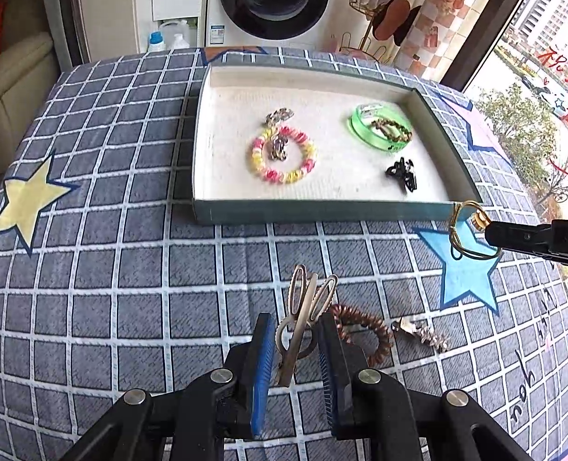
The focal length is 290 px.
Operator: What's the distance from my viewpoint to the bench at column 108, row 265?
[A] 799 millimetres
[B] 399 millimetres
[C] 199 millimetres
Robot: [C]
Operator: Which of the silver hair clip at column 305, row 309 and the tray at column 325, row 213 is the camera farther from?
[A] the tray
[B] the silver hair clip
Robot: [A]
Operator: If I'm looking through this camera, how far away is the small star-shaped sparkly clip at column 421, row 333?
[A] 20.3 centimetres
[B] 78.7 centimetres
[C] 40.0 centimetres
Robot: [A]
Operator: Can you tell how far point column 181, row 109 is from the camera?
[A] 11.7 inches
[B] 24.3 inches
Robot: [A]
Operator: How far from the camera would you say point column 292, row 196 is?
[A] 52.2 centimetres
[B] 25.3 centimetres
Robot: [B]
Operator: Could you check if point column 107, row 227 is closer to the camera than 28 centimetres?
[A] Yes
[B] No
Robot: [A]
